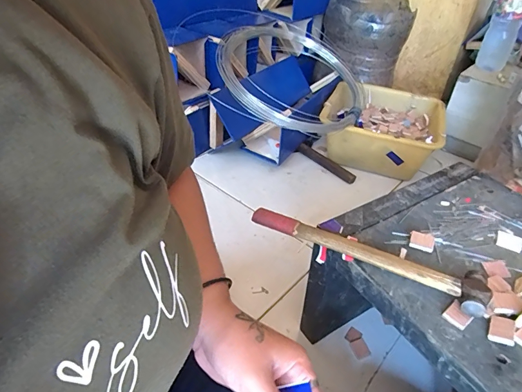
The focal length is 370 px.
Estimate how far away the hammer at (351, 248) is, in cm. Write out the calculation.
Edge pixels: (259, 207), (487, 306)
Actual size across the line of sight ~ 25.7 cm
Size in the image = sqrt((487 - 259)**2 + (306 - 207)**2) = 249 px
Distance = focal length * actual size / size in the image = 370 * 25.7 / 249 = 38.2 cm
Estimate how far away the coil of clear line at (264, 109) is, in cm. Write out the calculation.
Edge pixels: (216, 52), (363, 109)
Actual size across the line of sight ~ 37.5 cm
Size in the image = sqrt((363 - 216)**2 + (109 - 52)**2) = 158 px
Distance = focal length * actual size / size in the image = 370 * 37.5 / 158 = 87.8 cm
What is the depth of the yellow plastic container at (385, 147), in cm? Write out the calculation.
Edge pixels: (319, 116), (444, 145)
Actual size across the line of sight ~ 32.3 cm
Size in the image = sqrt((444 - 319)**2 + (145 - 116)**2) = 128 px
Distance = focal length * actual size / size in the image = 370 * 32.3 / 128 = 93.4 cm
